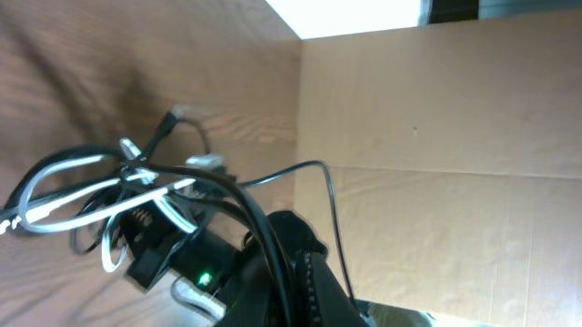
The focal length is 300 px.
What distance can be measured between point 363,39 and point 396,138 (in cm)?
31.7

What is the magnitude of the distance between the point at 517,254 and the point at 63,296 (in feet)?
3.15

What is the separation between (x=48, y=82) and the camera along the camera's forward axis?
309mm

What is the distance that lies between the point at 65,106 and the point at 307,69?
30.01 inches

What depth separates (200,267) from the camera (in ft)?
0.95

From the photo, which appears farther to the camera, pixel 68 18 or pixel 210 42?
pixel 210 42

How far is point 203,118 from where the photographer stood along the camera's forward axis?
547 millimetres

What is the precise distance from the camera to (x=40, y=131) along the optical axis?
30.5cm

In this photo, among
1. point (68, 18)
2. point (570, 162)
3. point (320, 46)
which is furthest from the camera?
point (320, 46)

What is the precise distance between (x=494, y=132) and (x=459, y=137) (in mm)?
85

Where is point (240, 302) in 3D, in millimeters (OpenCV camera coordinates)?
(-11, 29, 64)

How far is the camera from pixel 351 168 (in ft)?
3.09

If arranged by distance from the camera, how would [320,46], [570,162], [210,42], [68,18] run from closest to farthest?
[68,18] → [210,42] → [570,162] → [320,46]

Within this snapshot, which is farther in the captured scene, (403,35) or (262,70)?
(403,35)

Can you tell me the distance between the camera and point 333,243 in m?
0.97

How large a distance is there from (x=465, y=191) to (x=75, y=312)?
87.3cm

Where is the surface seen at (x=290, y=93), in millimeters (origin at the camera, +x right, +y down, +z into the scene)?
(-3, -212, 927)

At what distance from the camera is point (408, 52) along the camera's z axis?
0.87 metres

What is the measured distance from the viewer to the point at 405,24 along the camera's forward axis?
2.808 ft

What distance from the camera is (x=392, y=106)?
88.7 cm

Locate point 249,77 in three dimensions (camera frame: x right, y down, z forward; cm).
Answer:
(-9.4, -19.8, 69.5)

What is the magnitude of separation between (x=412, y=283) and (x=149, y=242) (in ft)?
2.69

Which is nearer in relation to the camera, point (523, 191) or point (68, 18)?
point (68, 18)
